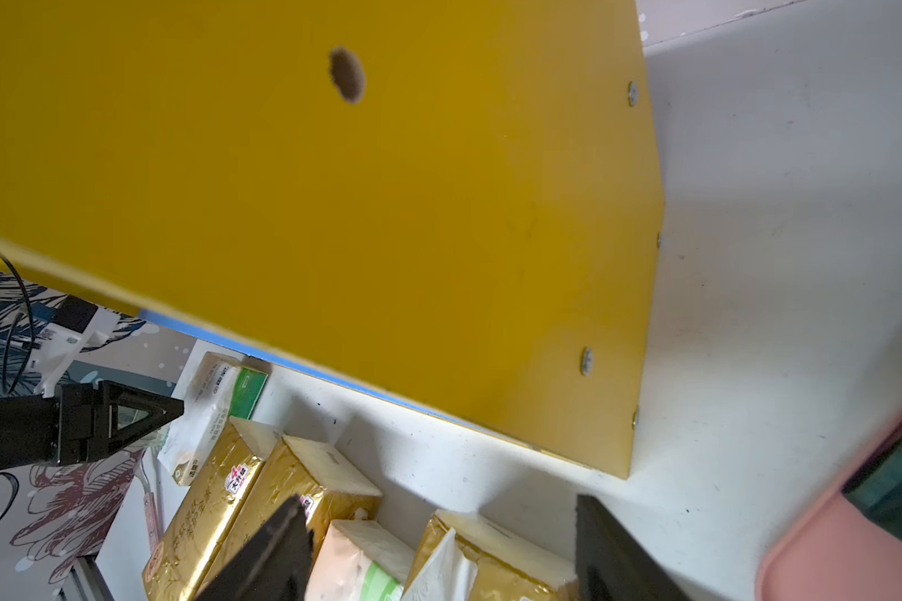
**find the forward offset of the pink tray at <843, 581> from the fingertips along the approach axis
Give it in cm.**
4.2 centimeters

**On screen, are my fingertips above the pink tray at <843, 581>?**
yes

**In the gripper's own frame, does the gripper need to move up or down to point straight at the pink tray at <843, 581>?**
down

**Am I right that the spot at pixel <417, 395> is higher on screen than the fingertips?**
yes

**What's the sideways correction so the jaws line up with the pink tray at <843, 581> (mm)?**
right: 192 millimeters

